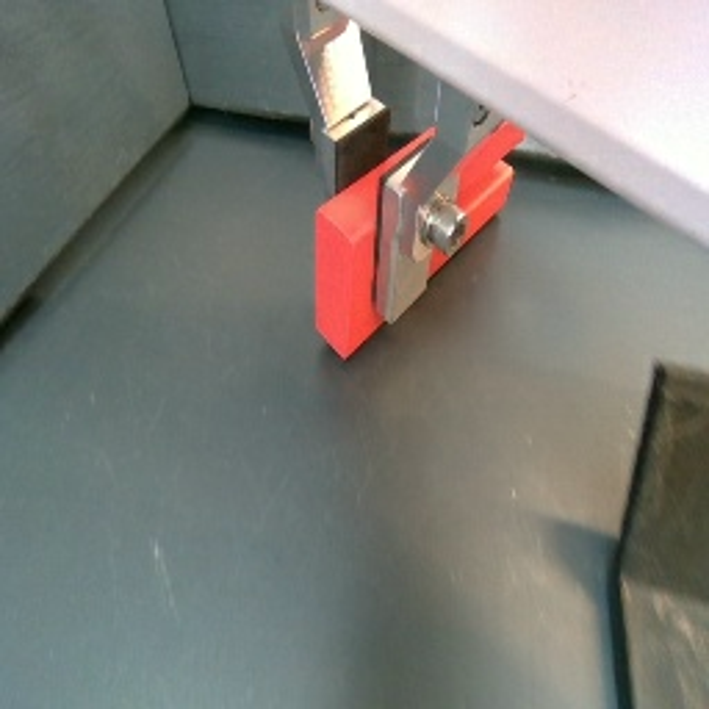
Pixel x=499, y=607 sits 10.9 cm from the camera.
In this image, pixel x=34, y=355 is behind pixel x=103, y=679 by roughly 5.4 cm.
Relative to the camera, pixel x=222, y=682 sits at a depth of 10.1 cm.
